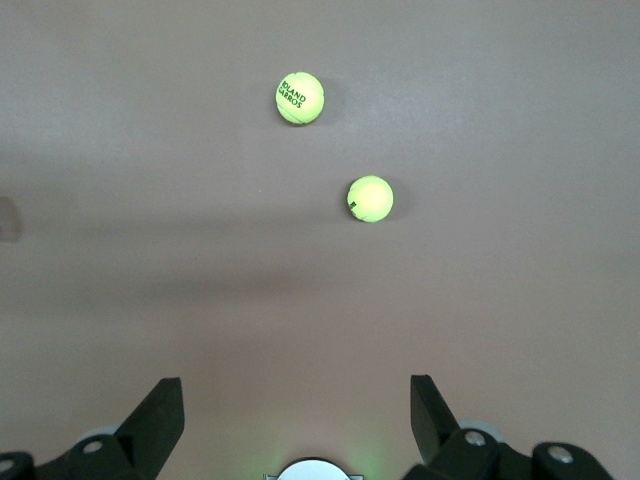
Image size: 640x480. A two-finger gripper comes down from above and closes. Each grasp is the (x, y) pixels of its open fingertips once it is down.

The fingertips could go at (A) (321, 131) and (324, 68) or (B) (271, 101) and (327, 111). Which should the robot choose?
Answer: B

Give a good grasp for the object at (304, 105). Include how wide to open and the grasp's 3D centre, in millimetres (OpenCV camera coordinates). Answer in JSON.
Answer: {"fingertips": [[273, 114], [328, 84]], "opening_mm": 88, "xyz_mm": [-31, -202, 548]}

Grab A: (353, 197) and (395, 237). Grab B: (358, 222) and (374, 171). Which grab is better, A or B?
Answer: B

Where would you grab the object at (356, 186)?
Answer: [[348, 217], [390, 177]]

